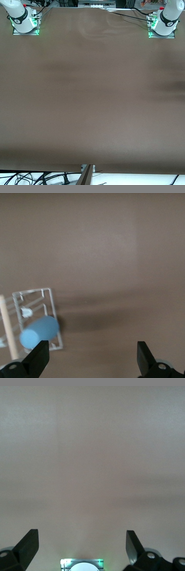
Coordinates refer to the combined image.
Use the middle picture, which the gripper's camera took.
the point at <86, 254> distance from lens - 20.4 in.
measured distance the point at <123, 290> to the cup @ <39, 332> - 11.8 in.
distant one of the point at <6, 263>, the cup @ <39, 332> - The point at <6, 263>.
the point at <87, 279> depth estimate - 20.9 in.
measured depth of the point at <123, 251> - 20.1 in.
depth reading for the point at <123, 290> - 20.8 in.
